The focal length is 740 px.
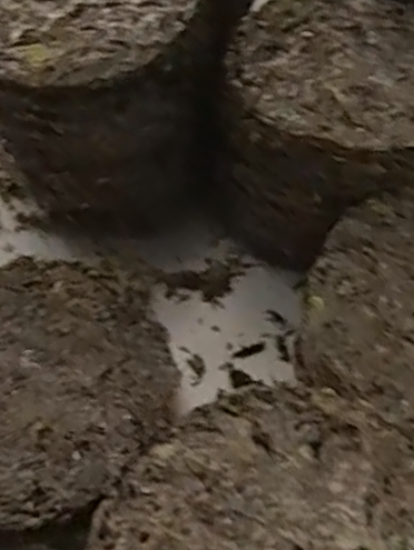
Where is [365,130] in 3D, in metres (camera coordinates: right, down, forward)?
(0.113, -0.103, 0.518)

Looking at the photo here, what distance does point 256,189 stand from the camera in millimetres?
605

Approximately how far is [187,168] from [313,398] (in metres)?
0.287

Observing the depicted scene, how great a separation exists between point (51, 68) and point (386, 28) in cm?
27.8

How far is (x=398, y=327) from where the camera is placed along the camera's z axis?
0.485 meters

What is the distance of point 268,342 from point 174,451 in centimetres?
20.1

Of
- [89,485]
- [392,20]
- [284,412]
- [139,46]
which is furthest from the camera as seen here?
[392,20]

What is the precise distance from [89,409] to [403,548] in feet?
0.747

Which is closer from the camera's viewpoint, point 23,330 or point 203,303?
point 23,330

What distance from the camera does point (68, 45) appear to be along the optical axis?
0.553 m

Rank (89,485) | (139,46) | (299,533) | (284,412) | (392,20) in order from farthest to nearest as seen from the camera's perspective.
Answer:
(392,20), (139,46), (89,485), (284,412), (299,533)

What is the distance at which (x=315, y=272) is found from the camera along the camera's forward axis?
19.99 inches

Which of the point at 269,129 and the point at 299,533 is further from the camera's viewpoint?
the point at 269,129

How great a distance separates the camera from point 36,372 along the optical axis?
0.532 metres

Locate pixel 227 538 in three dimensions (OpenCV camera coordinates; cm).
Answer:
(1.1, 13.5, 39.6)

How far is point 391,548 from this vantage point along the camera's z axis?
1.277 ft

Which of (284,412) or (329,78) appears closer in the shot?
(284,412)

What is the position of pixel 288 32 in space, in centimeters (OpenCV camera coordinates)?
(6.7, -19.9, 59.1)

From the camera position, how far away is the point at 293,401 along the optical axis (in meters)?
0.441

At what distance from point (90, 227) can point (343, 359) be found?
0.300 meters

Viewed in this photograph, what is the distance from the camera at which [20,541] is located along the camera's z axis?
1.549 ft

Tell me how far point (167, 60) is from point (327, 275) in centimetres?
20.9

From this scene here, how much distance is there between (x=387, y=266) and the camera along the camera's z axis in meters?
0.512
